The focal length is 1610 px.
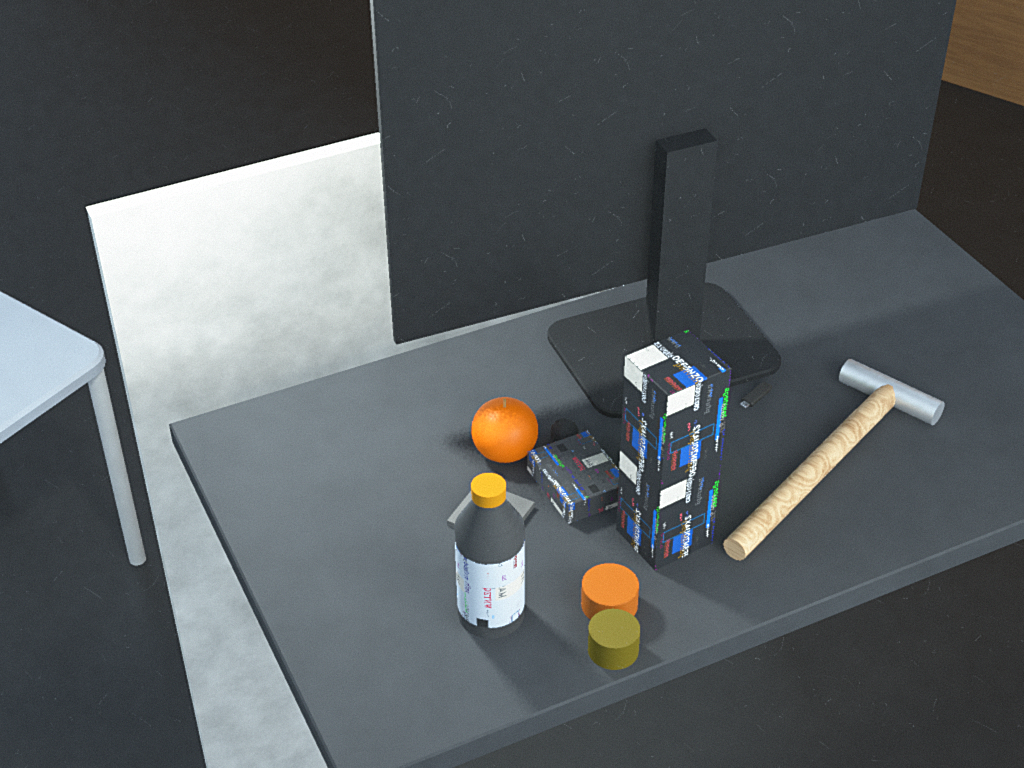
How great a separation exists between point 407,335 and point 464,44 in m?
0.316

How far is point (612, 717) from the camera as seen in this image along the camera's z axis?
2.519 m

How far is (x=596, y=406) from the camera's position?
1.685 m

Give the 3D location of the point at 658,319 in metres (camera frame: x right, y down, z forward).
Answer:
(0.154, -0.068, 1.689)

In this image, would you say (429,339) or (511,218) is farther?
(429,339)

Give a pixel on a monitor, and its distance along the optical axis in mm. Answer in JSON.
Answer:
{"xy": [637, 156], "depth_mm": 1577}

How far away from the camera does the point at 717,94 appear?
156.9 cm

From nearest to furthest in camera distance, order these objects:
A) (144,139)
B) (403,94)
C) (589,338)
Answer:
1. (403,94)
2. (589,338)
3. (144,139)

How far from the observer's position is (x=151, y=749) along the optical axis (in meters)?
2.477

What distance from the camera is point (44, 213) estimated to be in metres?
3.581

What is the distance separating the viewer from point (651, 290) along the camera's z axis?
5.509ft

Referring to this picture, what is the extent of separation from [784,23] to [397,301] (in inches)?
18.12

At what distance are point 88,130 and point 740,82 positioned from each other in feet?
8.556

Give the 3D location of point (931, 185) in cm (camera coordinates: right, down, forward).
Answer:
(95.2, -45.1, 364.7)

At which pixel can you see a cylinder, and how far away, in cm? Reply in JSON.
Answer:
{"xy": [609, 589], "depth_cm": 146.1}

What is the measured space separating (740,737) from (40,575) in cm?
121.2

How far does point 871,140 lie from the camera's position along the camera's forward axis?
1689mm

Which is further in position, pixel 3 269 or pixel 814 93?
pixel 3 269

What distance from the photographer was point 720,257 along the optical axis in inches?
67.19
